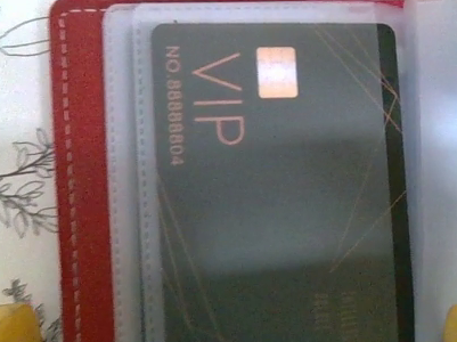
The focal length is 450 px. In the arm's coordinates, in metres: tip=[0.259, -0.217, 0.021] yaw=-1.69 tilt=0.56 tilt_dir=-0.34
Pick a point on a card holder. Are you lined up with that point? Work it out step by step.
Card holder: pixel (259, 189)
Where the gripper would land: (257, 321)
Error right in the picture ~ 0.000 m
Error up in the picture ~ 0.027 m
Picture right, in the arm's axes = (cos(yaw), sin(yaw)) = (cos(-1.69), sin(-1.69)) = (-0.119, -0.993)
Picture up, in the arm's axes = (-sin(yaw), cos(yaw)) = (0.993, -0.119)
Move = error right * picture right + error up * picture up = 0.000 * (-0.119, -0.993) + 0.027 * (0.993, -0.119) = (0.027, -0.003) m
Goal = tip + move = (0.259, -0.217) + (0.027, -0.003) = (0.286, -0.220) m
Distance to move = sqrt(0.027**2 + (-0.003)**2) = 0.027 m
Lined up (within 0.02 m)? 0.027 >= 0.02, so no
